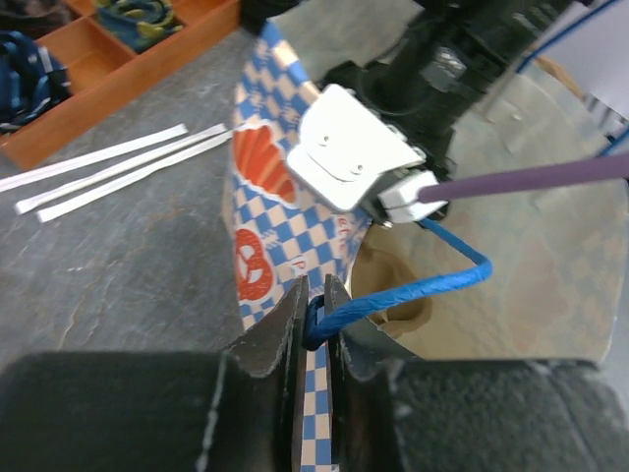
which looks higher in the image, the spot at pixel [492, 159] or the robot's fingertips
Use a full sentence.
In the image, the spot at pixel [492, 159] appears higher than the robot's fingertips.

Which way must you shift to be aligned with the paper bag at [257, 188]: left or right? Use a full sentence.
The side of the gripper that the paper bag at [257, 188] is on is the left.

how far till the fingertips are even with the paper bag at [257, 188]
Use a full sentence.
Moving straight along its axis, the tool tip reaches the level of the paper bag at [257, 188] after 4.2 inches.

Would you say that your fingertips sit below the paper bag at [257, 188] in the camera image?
Yes.

